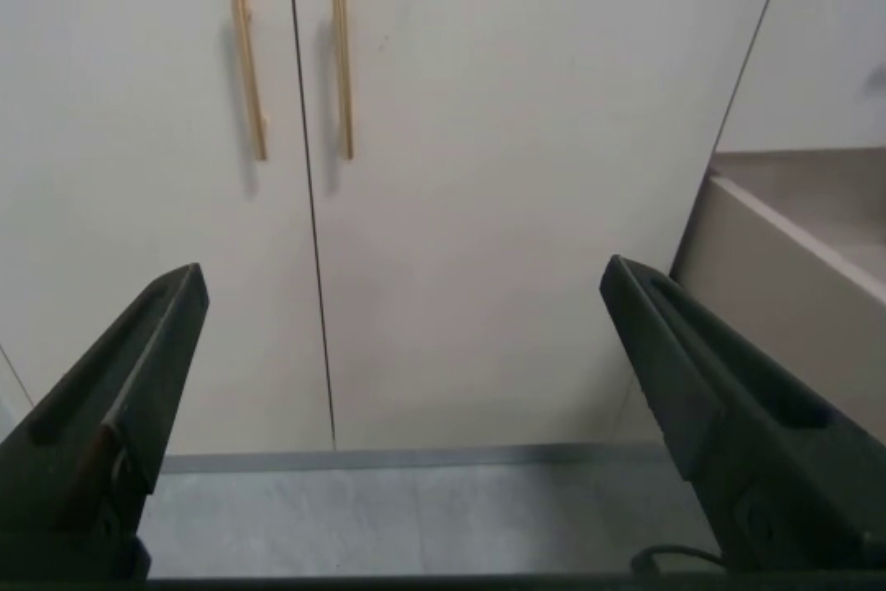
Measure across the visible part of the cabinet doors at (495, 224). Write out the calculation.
Actual span ~ 38.9 cm
Opposite edges: (315, 224), (685, 224)
Apparent span = 685 - 315 = 370 px
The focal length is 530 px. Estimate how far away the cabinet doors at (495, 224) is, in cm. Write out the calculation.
Depth = focal length * actual span / apparent span = 530 * 38.9 / 370 = 55.7 cm
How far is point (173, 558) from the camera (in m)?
0.741
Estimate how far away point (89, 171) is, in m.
0.512
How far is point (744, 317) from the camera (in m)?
0.510
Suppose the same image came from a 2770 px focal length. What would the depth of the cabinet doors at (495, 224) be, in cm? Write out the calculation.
Depth = focal length * actual span / apparent span = 2770 * 38.9 / 370 = 291.2 cm
